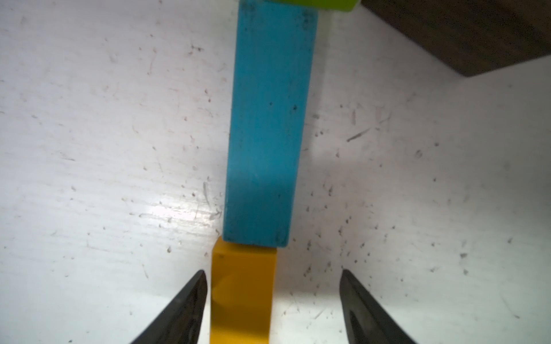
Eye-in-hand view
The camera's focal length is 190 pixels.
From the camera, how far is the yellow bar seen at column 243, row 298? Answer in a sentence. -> I'd estimate 8.8 centimetres.
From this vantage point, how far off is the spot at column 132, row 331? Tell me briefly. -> 10.9 centimetres.
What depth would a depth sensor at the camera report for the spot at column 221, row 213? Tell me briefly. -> About 9.8 centimetres from the camera.
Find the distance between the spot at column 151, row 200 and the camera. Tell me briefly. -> 9.6 centimetres or so.
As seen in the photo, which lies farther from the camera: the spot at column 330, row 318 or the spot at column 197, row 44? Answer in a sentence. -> My answer is the spot at column 330, row 318.
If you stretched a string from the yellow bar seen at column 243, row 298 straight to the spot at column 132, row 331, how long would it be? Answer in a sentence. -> It's about 7.6 centimetres.
